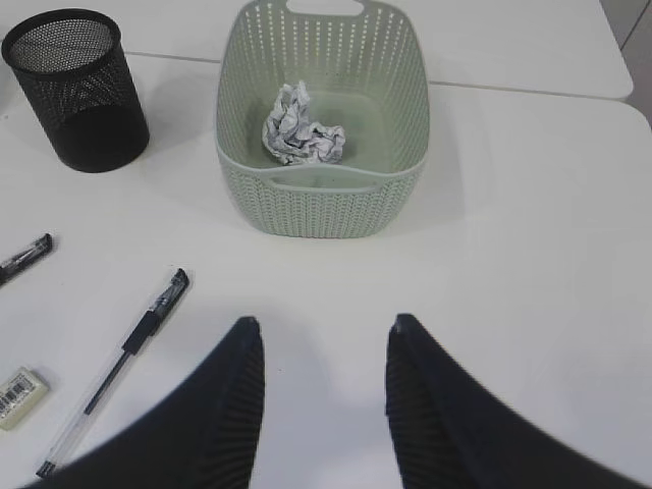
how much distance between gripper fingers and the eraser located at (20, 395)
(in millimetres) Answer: The fingertips are 275 millimetres from the eraser located at (20, 395).
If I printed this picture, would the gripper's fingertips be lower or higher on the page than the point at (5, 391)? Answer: The gripper's fingertips are higher in the picture.
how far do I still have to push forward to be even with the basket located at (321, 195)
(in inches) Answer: Roughly 8.3 inches.
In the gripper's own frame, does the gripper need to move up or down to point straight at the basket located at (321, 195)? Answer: To aim directly at the basket located at (321, 195), the end effector must shift, in its own frame, down.
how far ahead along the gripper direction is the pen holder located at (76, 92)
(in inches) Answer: Approx. 10.9 inches.
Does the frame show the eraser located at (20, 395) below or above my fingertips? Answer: The eraser located at (20, 395) appears below the fingertips in the frame.
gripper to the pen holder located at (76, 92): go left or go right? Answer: left
